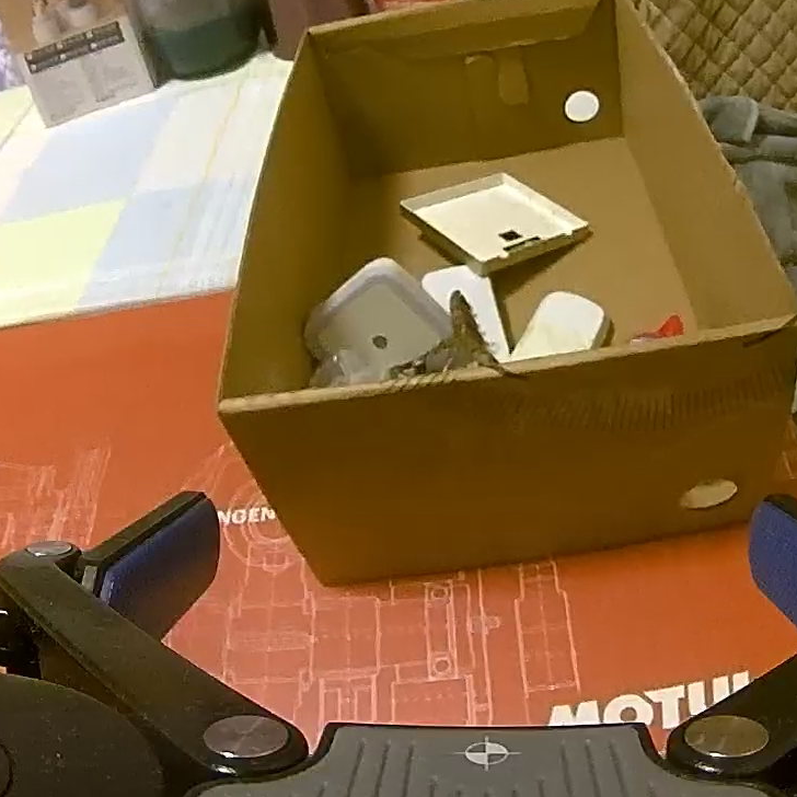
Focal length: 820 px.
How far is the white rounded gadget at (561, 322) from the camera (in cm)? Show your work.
Real size ≈ 4.8 cm
Edge pixels: (524, 328), (609, 316)
Size in pixels = √((609 - 524)² + (328 - 316)²) = 86 px
Depth = focal length · real size / size in pixels = 820 · 4.8 / 86 = 45.8 cm
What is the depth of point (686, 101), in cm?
39.3
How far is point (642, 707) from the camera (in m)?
0.31
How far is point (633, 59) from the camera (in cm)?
50.8
